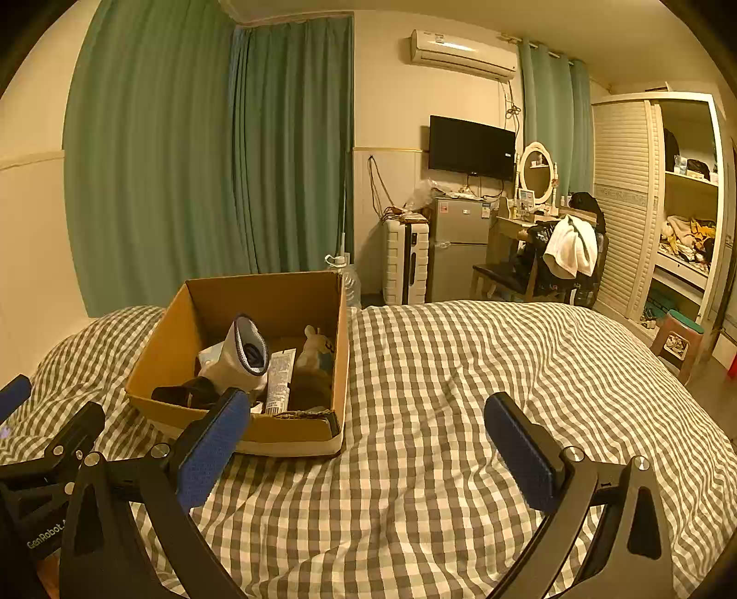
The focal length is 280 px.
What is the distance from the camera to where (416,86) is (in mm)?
1696

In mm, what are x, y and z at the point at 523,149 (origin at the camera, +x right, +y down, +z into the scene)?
(1347, -1352, 1879)

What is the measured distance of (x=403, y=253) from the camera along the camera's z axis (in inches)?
72.41

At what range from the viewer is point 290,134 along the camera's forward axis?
178.0 centimetres

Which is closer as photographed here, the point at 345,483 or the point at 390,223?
the point at 345,483

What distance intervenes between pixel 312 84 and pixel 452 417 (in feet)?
7.587

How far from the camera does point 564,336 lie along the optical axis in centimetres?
43.8

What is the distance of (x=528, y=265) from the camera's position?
4.557ft

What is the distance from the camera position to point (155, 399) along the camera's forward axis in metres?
0.220

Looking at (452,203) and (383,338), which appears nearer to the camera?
(383,338)

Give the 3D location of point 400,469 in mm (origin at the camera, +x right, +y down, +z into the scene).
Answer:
(32, 156, 238)

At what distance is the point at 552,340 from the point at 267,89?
230.9 centimetres

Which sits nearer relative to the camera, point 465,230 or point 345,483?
point 345,483

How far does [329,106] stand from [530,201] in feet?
5.792

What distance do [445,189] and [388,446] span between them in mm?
2145

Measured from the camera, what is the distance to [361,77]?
165.9 cm

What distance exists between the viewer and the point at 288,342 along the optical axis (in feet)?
1.280

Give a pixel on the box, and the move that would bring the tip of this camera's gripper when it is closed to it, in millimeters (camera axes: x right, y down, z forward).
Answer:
(285, 433), offset (-72, 73, 93)

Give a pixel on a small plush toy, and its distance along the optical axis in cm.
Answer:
[314, 353], 33.6 cm
